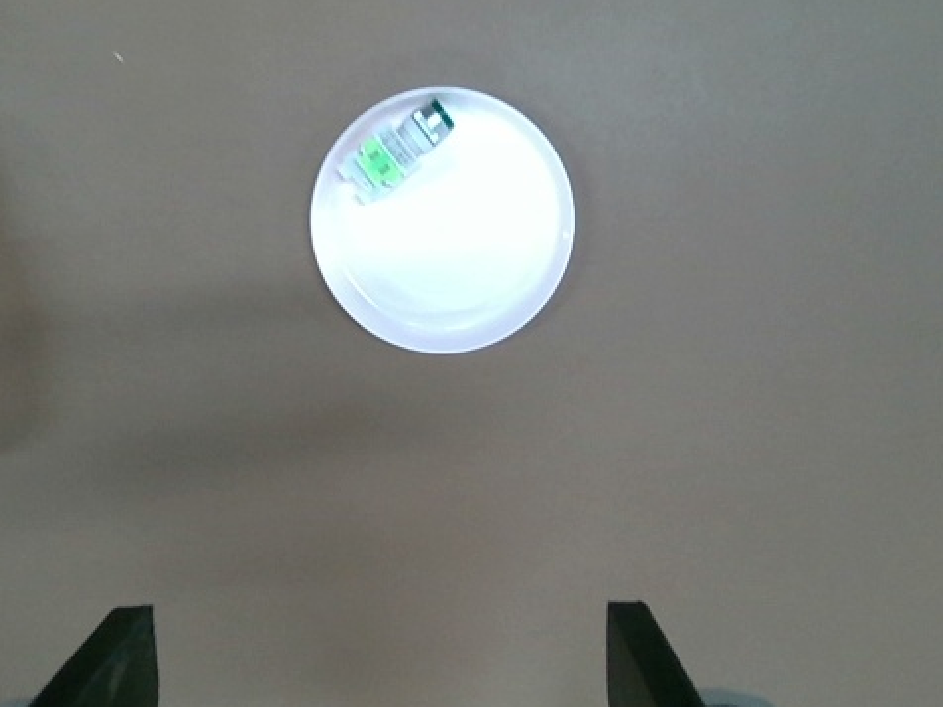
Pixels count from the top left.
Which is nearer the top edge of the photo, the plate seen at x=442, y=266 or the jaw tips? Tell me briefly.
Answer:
The plate seen at x=442, y=266 is nearer the top of the photo than the jaw tips.
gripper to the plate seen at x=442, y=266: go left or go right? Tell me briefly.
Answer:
Looks like right.
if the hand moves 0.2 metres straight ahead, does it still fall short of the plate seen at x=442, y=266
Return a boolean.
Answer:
true
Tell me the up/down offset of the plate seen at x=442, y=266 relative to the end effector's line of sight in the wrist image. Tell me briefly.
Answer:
Nudge it 0.067 metres up.
